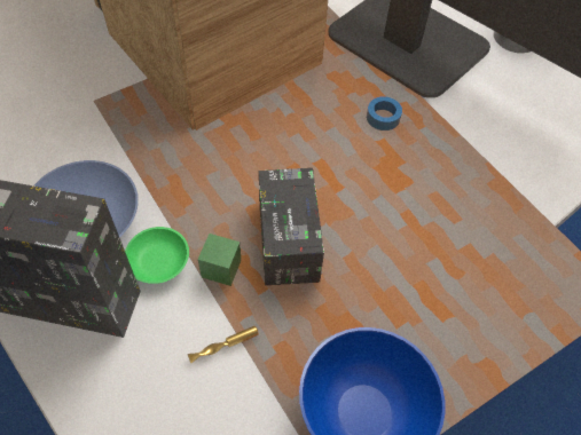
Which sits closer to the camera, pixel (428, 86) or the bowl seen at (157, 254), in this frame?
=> The bowl seen at (157, 254) is closer to the camera.
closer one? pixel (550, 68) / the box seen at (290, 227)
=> Pretty sure it's the box seen at (290, 227).
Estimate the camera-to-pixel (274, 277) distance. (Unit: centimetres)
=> About 73.6 cm.
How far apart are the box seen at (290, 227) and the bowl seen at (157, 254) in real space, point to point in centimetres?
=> About 17.8 cm, straight-line.
